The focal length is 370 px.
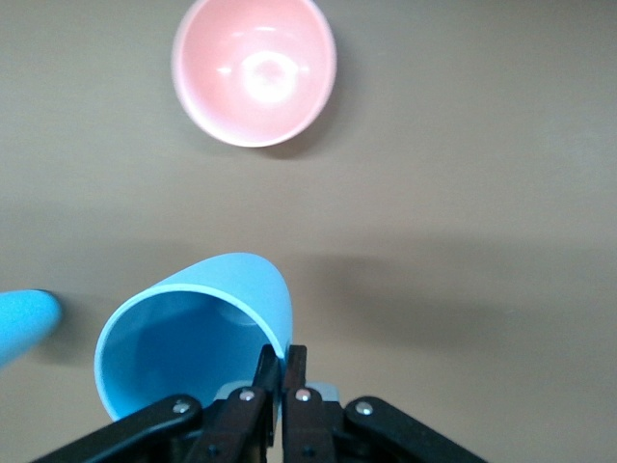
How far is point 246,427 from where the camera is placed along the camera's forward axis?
0.098m

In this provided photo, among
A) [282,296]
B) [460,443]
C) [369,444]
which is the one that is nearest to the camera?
[369,444]

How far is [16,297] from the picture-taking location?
0.387m

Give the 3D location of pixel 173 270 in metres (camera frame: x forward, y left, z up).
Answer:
(0.402, 0.149, -0.040)

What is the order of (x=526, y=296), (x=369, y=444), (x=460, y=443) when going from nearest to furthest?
(x=369, y=444), (x=526, y=296), (x=460, y=443)

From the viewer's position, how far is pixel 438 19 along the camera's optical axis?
1.109 ft

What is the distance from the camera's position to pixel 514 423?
1.283 ft

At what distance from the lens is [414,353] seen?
389 mm

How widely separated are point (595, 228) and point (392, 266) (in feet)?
0.637

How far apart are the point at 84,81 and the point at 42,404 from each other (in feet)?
1.242

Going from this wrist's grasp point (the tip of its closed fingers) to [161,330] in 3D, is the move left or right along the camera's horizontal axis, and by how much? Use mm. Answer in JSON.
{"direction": "left", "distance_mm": 67}

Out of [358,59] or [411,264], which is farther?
[411,264]

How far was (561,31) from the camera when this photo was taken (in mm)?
330

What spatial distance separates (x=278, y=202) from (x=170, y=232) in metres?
0.121

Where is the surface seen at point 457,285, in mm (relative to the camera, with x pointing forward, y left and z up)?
(374, -147, -52)

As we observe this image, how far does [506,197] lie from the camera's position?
0.356m

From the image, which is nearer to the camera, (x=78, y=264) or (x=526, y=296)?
(x=526, y=296)

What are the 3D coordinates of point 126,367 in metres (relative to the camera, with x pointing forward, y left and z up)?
(0.163, 0.081, -0.059)

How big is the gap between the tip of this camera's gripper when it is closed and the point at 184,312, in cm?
8.1

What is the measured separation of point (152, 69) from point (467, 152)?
1.046 ft

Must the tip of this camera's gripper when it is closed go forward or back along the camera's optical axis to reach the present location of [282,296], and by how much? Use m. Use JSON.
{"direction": "forward", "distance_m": 0.035}

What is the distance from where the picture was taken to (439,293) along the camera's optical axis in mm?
377

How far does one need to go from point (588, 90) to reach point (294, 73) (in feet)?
0.877

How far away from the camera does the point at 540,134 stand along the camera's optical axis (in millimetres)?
345

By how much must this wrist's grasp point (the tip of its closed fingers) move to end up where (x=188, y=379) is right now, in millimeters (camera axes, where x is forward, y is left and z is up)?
(31, 54, -17)

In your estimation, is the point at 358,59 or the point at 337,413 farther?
the point at 358,59

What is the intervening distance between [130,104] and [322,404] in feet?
1.219
